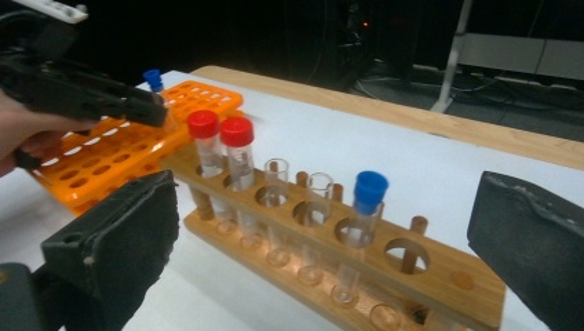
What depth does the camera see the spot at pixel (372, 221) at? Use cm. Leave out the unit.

16

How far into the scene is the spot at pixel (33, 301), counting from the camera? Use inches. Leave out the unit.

2

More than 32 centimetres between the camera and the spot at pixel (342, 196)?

no

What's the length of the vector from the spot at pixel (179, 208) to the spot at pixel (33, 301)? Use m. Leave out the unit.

0.28

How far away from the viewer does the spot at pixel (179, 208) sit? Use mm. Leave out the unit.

319

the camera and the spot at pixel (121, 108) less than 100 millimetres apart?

no

